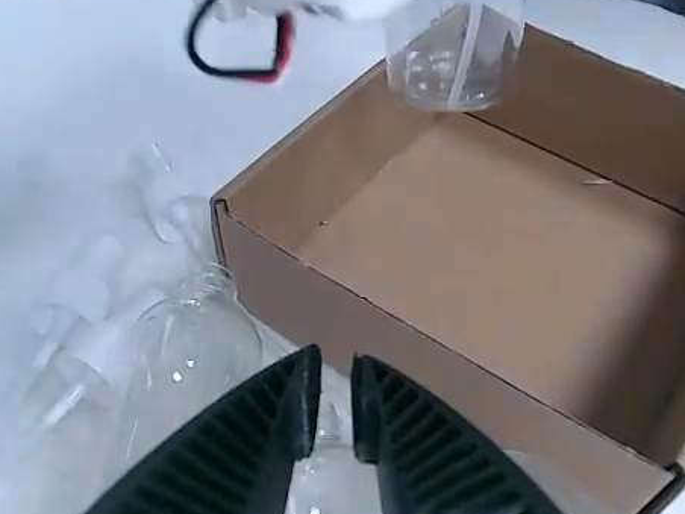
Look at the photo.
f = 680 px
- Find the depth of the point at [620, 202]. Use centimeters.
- The point at [620, 202] sits about 31.3 centimeters away.
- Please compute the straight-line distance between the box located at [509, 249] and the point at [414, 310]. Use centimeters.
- Just about 5.5 centimeters.
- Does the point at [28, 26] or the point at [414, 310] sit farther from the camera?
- The point at [28, 26].
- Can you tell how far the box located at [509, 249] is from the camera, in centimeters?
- 29.3 centimeters, roughly.
